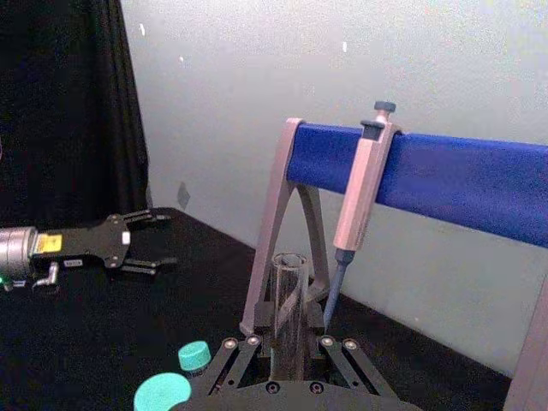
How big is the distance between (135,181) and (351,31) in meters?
0.77

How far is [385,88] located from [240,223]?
40.7 cm

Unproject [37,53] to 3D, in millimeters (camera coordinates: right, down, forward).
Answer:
(-568, -369, 808)

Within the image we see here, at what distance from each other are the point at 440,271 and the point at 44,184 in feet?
3.11

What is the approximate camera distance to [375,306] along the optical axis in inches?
19.45

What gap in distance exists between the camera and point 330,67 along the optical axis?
466mm

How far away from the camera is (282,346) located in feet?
0.46

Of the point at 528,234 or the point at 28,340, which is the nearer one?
the point at 528,234

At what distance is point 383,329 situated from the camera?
1.477ft

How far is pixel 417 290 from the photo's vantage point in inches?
17.37

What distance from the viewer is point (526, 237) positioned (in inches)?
9.17

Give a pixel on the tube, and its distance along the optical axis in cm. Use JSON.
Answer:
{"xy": [289, 308], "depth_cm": 14.0}

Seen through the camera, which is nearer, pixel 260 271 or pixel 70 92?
pixel 260 271

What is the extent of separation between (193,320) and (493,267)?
381 millimetres

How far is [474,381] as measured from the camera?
36.8cm

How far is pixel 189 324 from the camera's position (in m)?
0.47

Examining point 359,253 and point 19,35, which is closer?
point 359,253

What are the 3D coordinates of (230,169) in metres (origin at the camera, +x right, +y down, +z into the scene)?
(-0.085, -0.074, 0.699)
